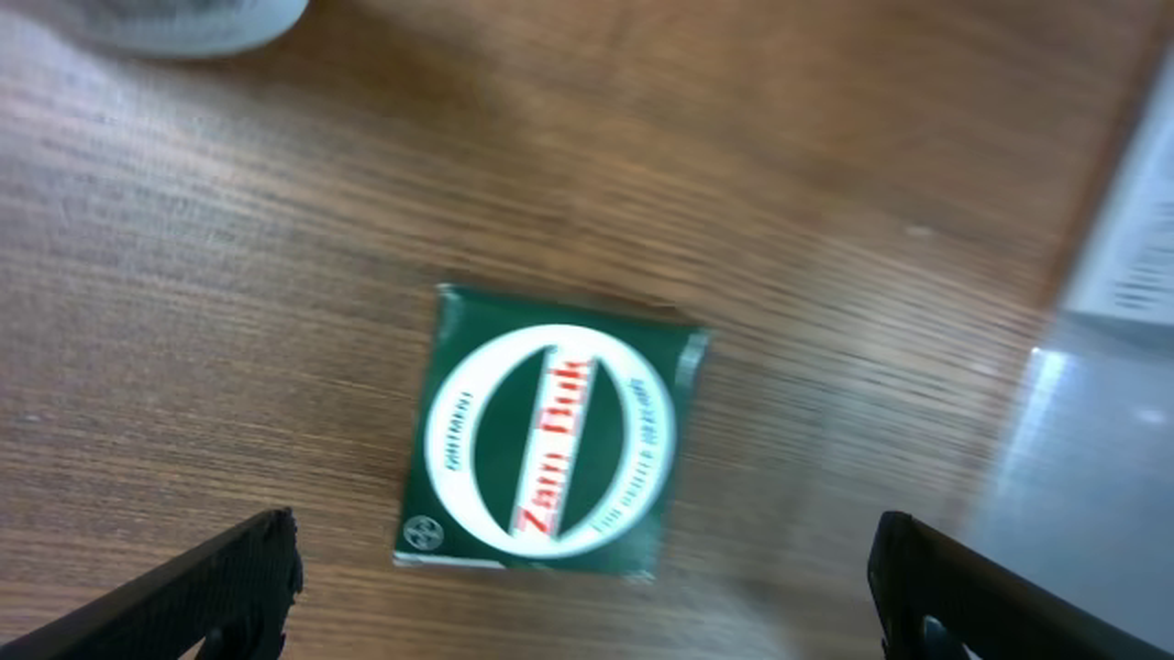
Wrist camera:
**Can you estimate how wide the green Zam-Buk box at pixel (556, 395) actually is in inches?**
2.4

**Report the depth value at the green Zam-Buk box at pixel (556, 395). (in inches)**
5.4

